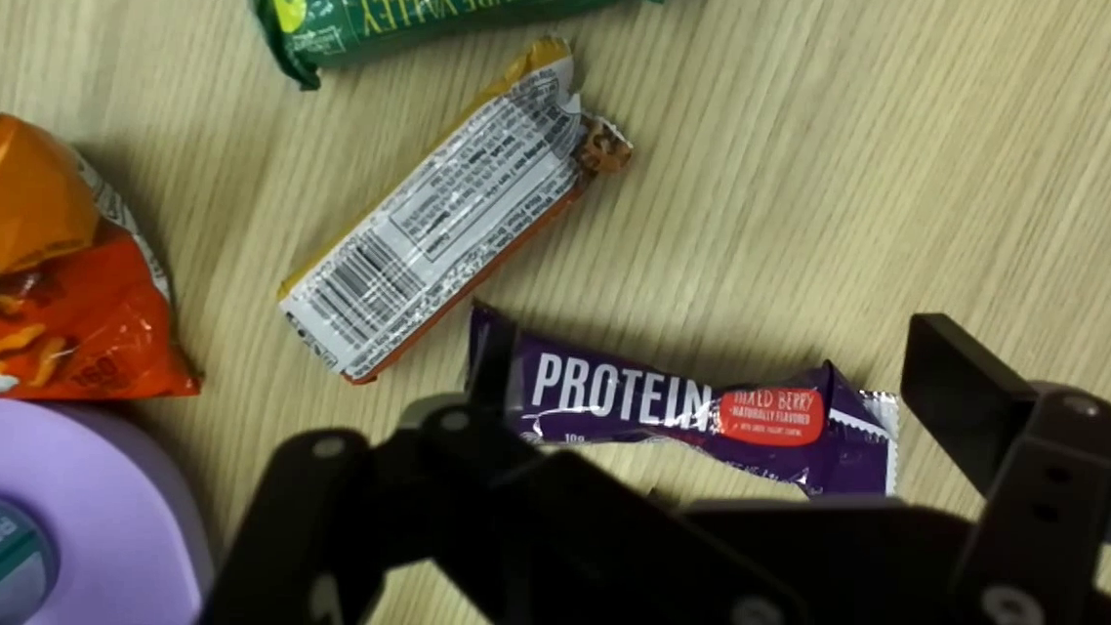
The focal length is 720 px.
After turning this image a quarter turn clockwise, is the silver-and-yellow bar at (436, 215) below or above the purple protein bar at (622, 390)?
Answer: Above.
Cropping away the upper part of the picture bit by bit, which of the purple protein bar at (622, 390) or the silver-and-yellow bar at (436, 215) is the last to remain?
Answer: The purple protein bar.
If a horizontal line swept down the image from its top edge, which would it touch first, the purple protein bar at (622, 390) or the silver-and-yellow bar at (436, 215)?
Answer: The silver-and-yellow bar.
